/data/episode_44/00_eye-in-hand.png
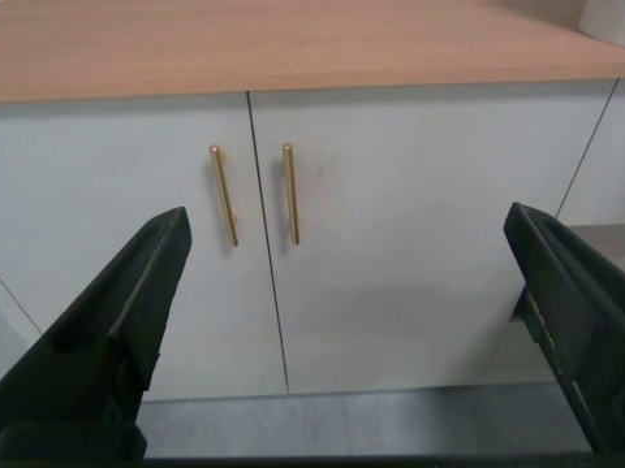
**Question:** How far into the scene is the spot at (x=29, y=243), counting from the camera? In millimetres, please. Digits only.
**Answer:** 563

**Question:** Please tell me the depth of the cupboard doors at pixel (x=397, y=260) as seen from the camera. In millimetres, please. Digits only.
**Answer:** 614

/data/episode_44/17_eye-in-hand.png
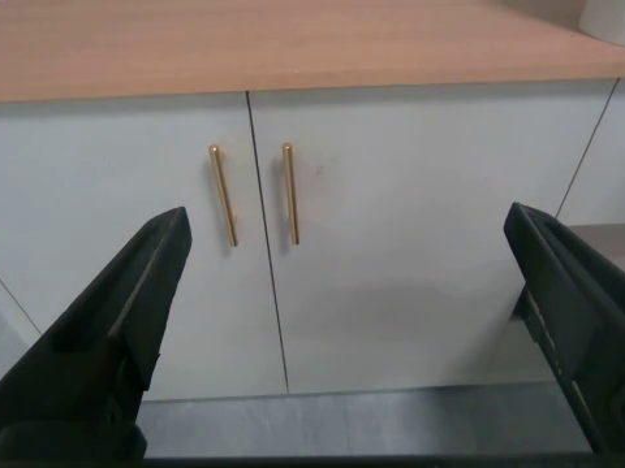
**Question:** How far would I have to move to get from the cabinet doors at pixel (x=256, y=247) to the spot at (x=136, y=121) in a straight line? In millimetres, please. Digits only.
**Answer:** 220

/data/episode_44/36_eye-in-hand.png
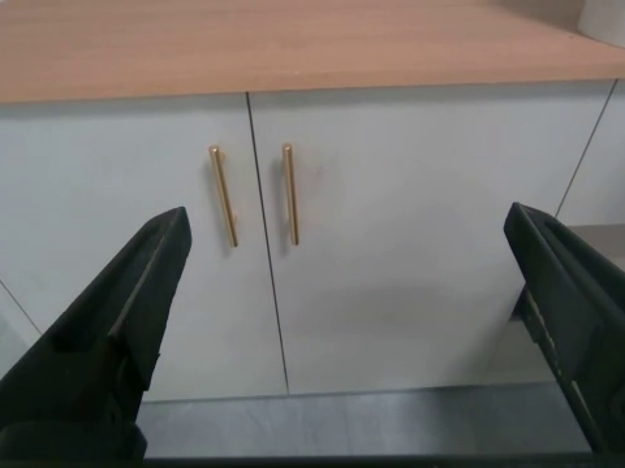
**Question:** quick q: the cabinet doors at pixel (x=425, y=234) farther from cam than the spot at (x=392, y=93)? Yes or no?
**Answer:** yes

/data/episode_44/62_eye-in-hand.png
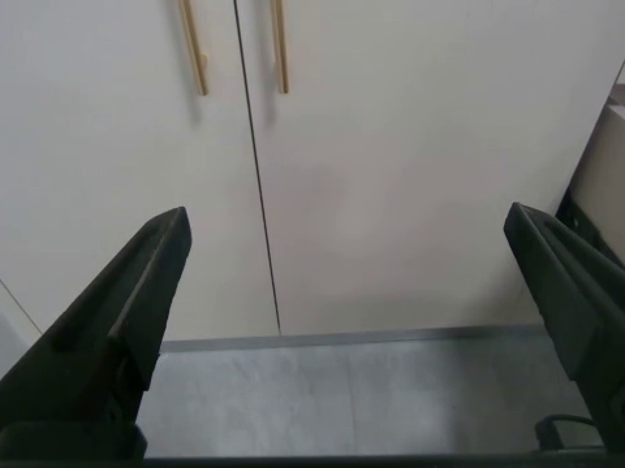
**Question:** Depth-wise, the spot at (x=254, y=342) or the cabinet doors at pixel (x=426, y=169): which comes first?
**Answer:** cabinet doors at pixel (x=426, y=169)

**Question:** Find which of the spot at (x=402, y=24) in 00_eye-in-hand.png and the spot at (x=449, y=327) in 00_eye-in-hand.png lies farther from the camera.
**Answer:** spot at (x=449, y=327) in 00_eye-in-hand.png

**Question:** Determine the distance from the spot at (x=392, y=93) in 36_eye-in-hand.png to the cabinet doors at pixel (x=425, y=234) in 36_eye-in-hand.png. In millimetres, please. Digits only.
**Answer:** 216

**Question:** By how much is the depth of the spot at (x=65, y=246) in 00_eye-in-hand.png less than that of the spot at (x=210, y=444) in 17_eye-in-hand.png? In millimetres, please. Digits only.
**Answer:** 312

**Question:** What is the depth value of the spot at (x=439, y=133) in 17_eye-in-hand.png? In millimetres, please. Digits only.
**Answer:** 474

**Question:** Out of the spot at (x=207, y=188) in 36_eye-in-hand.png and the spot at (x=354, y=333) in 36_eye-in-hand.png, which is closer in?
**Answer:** spot at (x=207, y=188) in 36_eye-in-hand.png

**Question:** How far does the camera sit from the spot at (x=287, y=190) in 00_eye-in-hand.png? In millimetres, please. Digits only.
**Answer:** 513

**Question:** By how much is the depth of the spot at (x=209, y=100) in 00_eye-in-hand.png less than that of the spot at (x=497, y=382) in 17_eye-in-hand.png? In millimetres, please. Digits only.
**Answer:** 453

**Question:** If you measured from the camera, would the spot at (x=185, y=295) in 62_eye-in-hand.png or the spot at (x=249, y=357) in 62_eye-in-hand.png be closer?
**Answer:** spot at (x=185, y=295) in 62_eye-in-hand.png

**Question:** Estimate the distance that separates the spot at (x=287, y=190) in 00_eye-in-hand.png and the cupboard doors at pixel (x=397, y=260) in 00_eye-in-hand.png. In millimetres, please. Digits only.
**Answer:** 206

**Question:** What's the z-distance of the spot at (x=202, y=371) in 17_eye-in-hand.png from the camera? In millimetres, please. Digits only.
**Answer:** 800

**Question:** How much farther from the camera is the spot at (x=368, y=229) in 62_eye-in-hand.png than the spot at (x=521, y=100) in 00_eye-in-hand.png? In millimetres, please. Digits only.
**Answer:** 127

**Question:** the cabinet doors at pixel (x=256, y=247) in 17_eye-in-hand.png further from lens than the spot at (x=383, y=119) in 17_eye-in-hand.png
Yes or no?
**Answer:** yes

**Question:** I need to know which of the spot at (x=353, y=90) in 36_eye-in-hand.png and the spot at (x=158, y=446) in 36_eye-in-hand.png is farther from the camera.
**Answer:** spot at (x=158, y=446) in 36_eye-in-hand.png

